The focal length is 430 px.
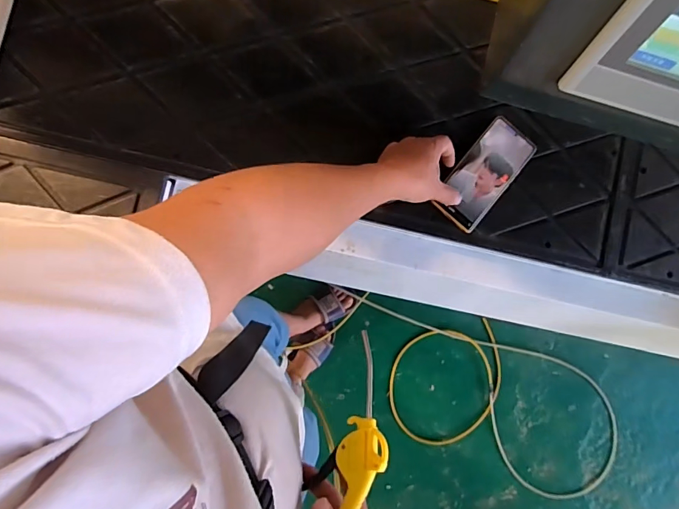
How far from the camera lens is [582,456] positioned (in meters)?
1.518

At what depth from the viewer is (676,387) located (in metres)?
1.518

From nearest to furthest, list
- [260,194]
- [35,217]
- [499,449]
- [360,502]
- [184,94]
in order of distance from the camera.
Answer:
[35,217]
[260,194]
[360,502]
[184,94]
[499,449]

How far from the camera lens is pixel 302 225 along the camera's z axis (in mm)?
341

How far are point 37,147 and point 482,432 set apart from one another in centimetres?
148.4

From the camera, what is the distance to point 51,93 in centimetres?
55.2

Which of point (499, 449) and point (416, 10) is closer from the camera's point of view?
point (416, 10)

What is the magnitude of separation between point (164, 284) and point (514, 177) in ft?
1.773

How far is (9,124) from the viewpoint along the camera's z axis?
545mm

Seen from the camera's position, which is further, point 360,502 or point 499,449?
point 499,449

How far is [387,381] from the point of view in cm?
143.7

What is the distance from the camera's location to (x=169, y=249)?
0.703 ft

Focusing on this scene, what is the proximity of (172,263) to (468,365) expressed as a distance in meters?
1.413

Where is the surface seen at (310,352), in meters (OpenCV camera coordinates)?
(-0.093, 0.314, 1.376)

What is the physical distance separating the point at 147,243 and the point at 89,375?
7.0cm

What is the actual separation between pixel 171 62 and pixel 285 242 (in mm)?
391

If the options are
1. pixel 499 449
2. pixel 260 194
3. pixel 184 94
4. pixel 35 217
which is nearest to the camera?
pixel 35 217

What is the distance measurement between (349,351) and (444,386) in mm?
353

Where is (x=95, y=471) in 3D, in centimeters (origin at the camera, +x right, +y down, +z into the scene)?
(-9.3, 8.2, 16.5)

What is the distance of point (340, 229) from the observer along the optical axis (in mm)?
409

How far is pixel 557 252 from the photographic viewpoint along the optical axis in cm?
61.6

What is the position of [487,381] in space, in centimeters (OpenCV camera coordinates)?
(51.1, 43.7, 146.4)

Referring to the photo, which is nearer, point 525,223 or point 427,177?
point 427,177
